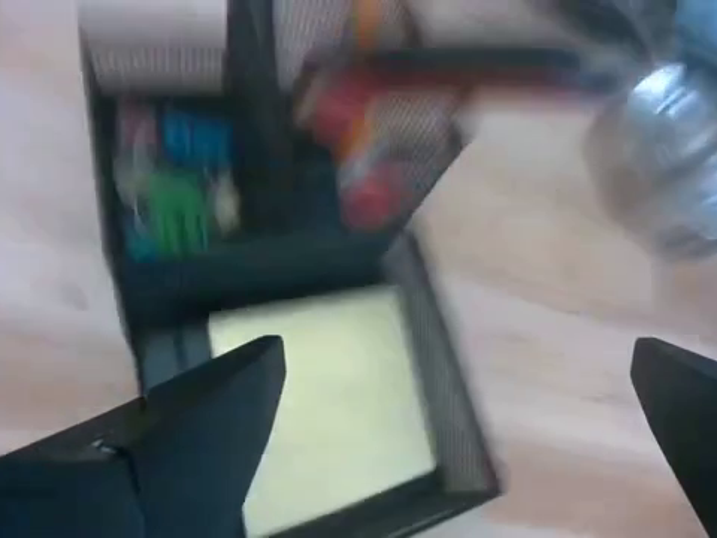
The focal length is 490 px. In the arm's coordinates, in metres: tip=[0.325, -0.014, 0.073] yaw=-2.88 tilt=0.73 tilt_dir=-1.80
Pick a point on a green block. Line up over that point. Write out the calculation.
Green block: at (174, 209)
Where the gripper would land: (348, 375)
Offset right in the picture ≈ -0.070 m
Offset up in the picture ≈ 0.056 m
Picture right, in the arm's axes = (cos(yaw), sin(yaw)) = (cos(-2.88), sin(-2.88)) = (-0.966, -0.259)
Picture up, in the arm's axes = (-sin(yaw), cos(yaw)) = (0.259, -0.966)
Move = offset right · picture right + offset up · picture up = -0.070 · (-0.966, -0.259) + 0.056 · (0.259, -0.966) = (0.082, -0.036) m
Target = tip + move = (0.325, -0.014) + (0.082, -0.036) = (0.407, -0.050) m
Length of the move = √(0.082² + (-0.036)²) = 0.090 m
Lined up before the move (within 0.02 m)? 0.090 ≥ 0.02, so no
